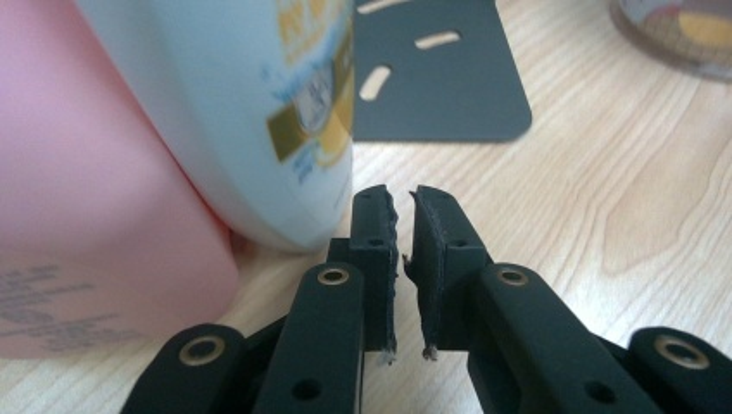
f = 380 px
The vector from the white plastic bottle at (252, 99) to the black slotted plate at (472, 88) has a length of 5 in.
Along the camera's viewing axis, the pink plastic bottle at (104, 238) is 3 in out.
